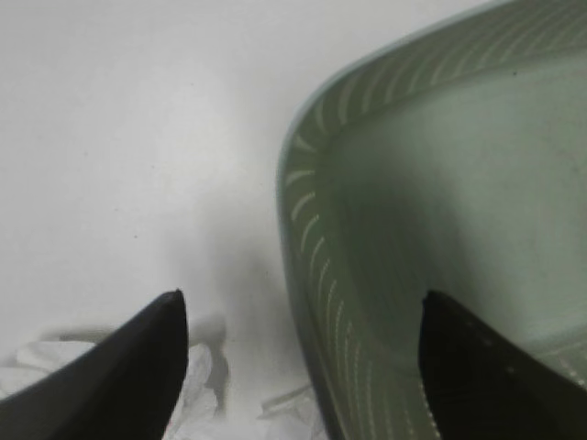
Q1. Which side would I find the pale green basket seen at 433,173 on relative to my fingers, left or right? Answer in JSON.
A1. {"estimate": "right"}

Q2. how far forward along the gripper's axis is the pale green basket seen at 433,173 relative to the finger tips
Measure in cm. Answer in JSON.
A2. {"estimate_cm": 7.8}

